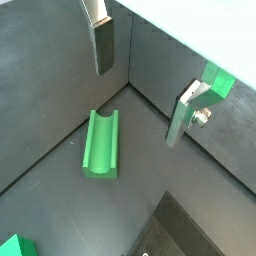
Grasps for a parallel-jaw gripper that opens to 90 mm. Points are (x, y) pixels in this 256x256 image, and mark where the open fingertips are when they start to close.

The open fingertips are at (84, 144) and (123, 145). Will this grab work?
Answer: Yes

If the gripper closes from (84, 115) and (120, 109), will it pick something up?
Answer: No

